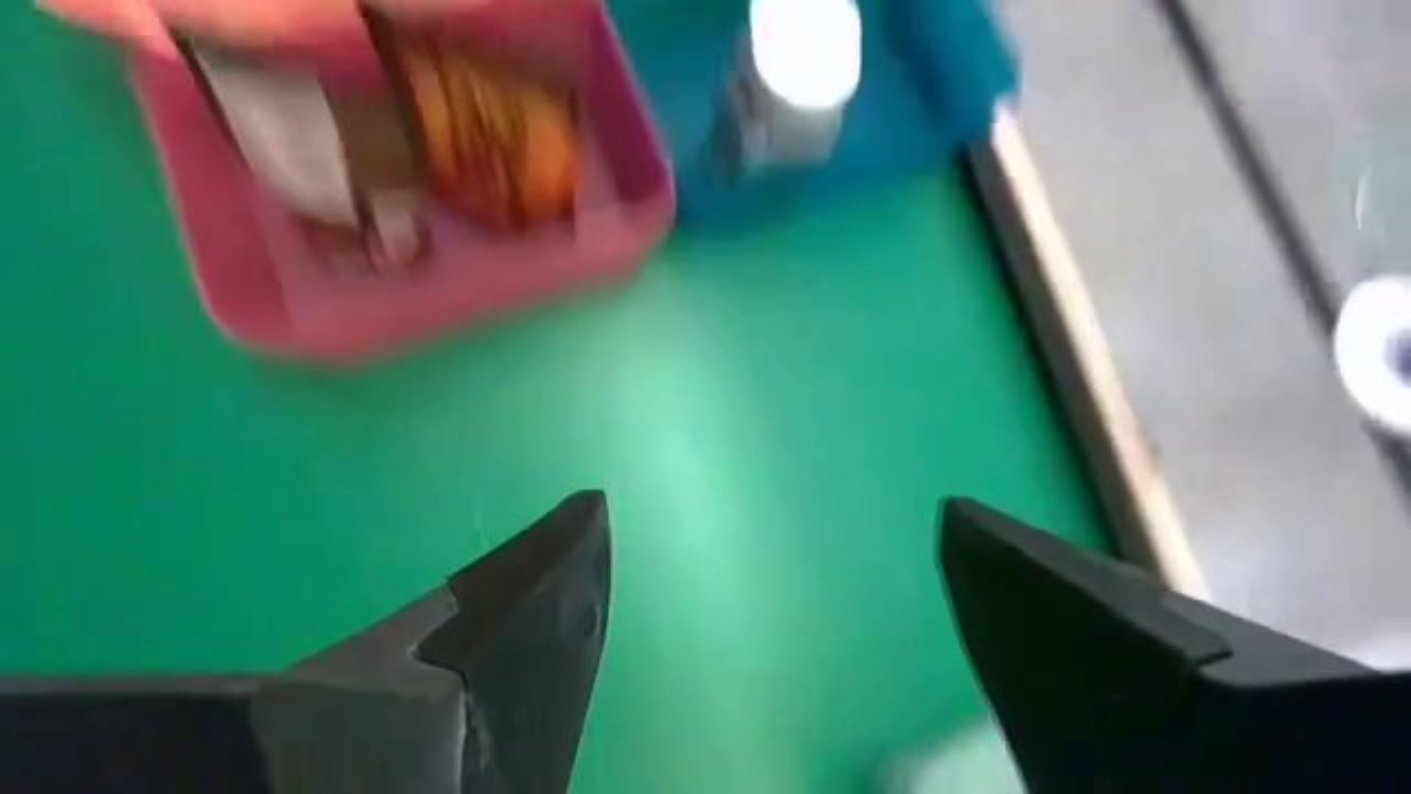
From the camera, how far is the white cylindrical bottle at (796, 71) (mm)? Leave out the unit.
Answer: 274
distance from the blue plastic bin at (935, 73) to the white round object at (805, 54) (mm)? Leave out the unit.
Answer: 159
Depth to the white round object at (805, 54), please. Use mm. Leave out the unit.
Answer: 275
